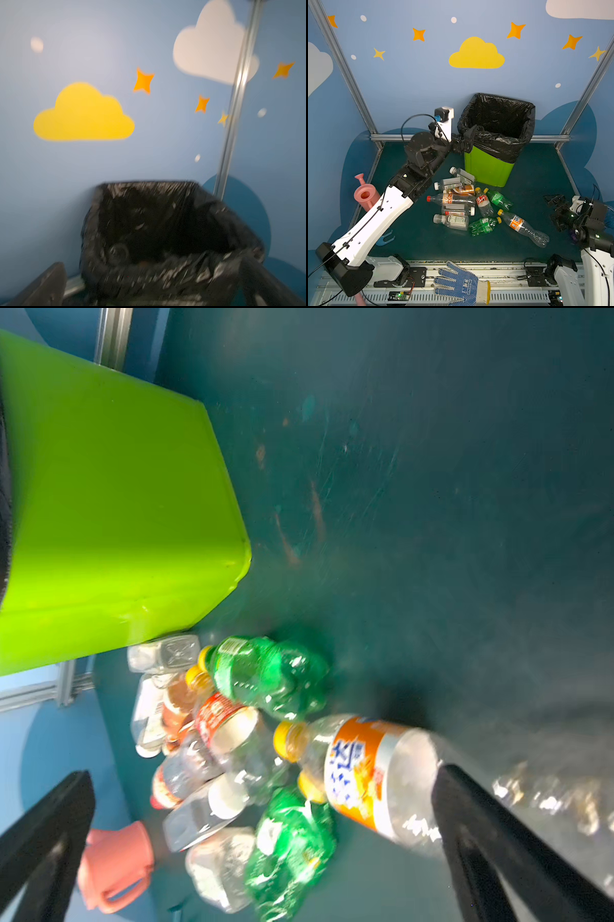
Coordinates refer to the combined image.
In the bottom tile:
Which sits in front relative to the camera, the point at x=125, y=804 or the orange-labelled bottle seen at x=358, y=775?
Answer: The nearer one is the orange-labelled bottle seen at x=358, y=775.
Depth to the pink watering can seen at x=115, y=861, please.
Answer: 641 mm, roughly.
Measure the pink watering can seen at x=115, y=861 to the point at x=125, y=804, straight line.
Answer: ~179 mm
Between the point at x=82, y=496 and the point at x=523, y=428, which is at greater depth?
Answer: The more distant is the point at x=82, y=496.
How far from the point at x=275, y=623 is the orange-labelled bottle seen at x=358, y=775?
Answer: I'd say 163 mm.
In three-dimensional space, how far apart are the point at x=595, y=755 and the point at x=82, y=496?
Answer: I'd say 358 mm.
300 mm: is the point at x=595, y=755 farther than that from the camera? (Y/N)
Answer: N
